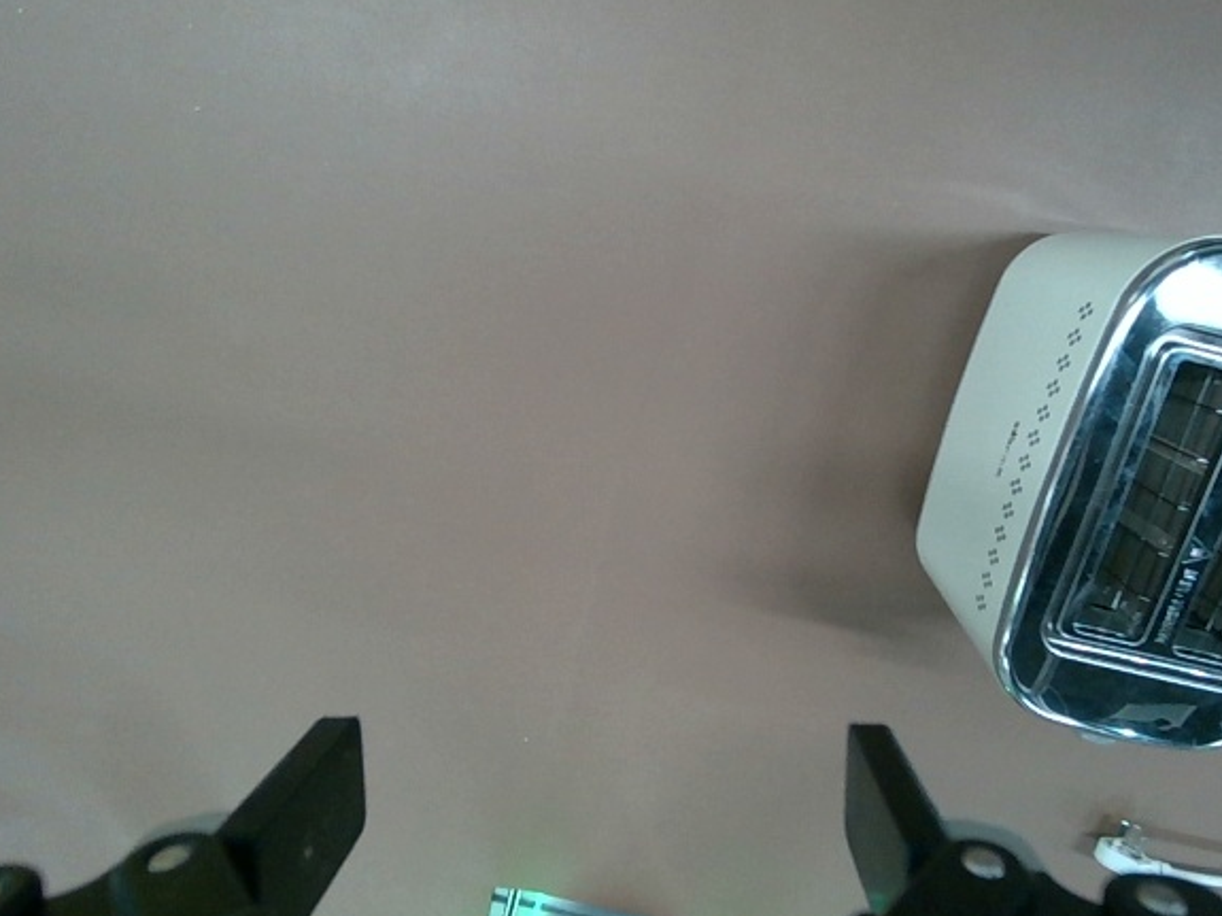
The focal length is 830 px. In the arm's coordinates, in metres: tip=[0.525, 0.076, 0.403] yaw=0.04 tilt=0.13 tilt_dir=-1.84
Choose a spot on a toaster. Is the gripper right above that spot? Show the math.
Toaster: at (1140, 492)
Going straight down, the gripper lands at: (667, 388)
Offset right in the image ≈ 0.239 m
Offset up in the image ≈ -0.027 m
Image right, in the arm's axes = (cos(yaw), sin(yaw)) = (cos(0.04), sin(0.04)) = (0.999, 0.040)
Image up, in the arm's axes = (-sin(yaw), cos(yaw)) = (-0.040, 0.999)
Move = offset right * image right + offset up * image up = 0.239 * (0.999, 0.040) + (-0.027) * (-0.040, 0.999) = (0.240, -0.017) m
Target = tip + move = (0.525, 0.076) + (0.240, -0.017) = (0.765, 0.059) m
Length of the move = sqrt(0.240^2 + (-0.017)^2) = 0.241 m
Lined up (within 0.02 m)? 0.241 >= 0.02, so no
